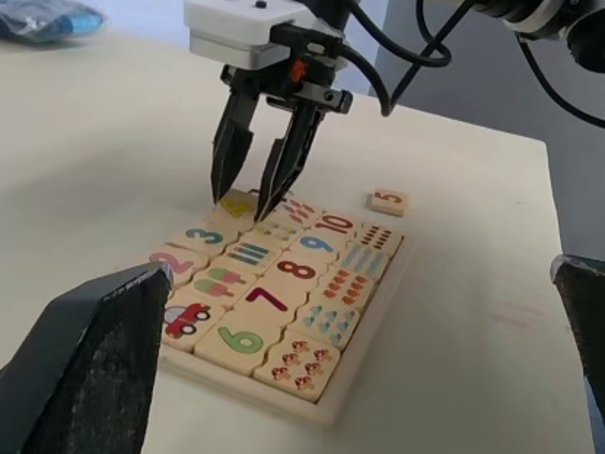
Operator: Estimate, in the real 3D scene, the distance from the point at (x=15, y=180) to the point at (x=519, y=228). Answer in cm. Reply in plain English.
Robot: Somewhere around 36.2 cm.
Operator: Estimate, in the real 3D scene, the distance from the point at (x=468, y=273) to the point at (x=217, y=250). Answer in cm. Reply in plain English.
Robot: Somewhere around 15.7 cm.
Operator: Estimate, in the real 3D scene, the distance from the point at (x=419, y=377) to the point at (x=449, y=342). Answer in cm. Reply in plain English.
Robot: Somewhere around 3.7 cm.
